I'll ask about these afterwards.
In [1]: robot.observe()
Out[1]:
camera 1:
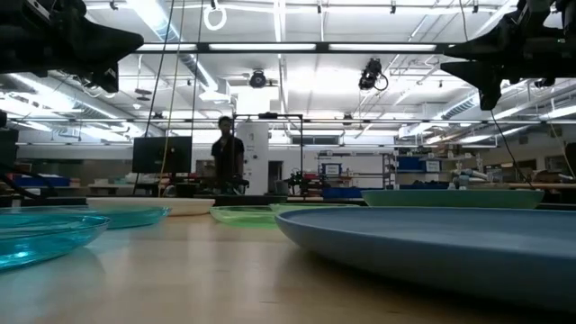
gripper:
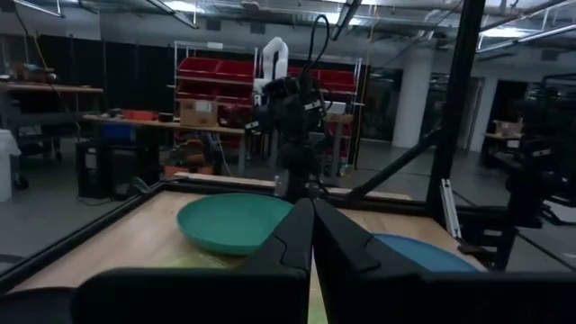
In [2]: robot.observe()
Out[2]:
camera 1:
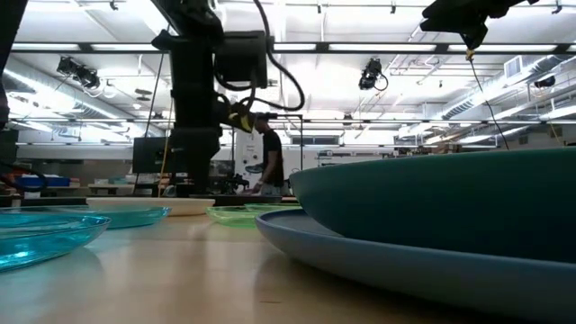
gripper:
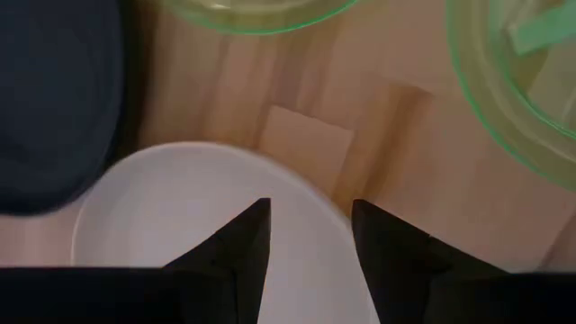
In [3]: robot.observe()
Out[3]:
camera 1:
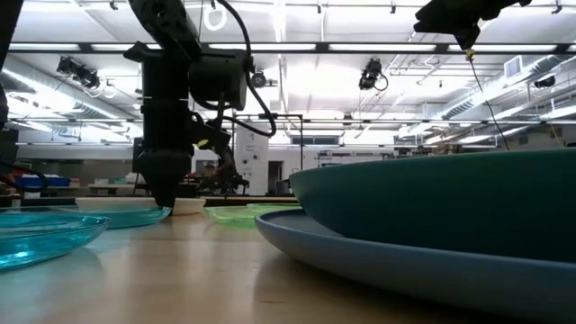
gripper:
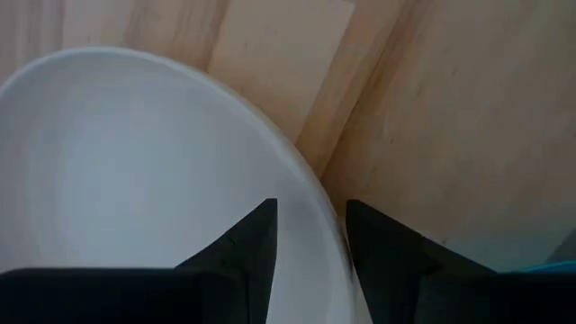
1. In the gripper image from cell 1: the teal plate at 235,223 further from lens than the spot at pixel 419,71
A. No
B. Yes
A.
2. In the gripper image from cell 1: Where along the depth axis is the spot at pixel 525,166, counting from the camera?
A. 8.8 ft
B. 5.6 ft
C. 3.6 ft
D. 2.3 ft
D.
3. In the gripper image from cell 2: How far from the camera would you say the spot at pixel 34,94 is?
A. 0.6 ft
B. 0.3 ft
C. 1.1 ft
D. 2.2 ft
A.
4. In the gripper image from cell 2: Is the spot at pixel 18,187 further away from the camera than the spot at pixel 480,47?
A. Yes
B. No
A.
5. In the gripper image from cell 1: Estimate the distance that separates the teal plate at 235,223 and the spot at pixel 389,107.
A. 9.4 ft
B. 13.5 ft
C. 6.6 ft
B.
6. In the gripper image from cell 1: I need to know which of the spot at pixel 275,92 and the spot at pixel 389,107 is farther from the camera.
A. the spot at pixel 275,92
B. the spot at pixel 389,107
B.
